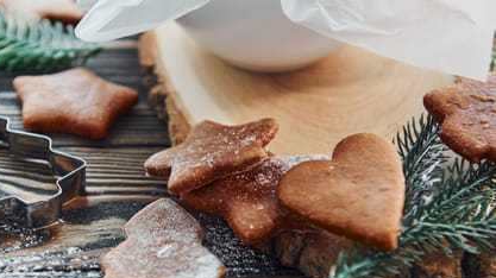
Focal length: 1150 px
**Quick one: depth of the spot at [330, 216]? Tell me briefly.**
It's roughly 19.9 in from the lens.

**How much distance separates the camera from the metal cookie cutter seen at [20, 150]? Tell me briefly.**
24.2 in.

**How far away does the rustic wooden cutting board seen at [284, 94] sit from the point where this was shot? Tell me briefly.**
Somewhere near 25.1 in.

**Give me the range from the camera to the pine needle sprig seen at [13, 40]. Tell me briefly.**
The pine needle sprig seen at [13, 40] sits about 26.7 in away.

**What distance is the gingerbread cookie seen at [163, 276] from the camera at? Tell me briefly.**
Roughly 20.5 in.

**Say the depth of the heart-shaped gingerbread cookie seen at [351, 191]. Tell me briefly.**
Roughly 20.1 in from the viewpoint.

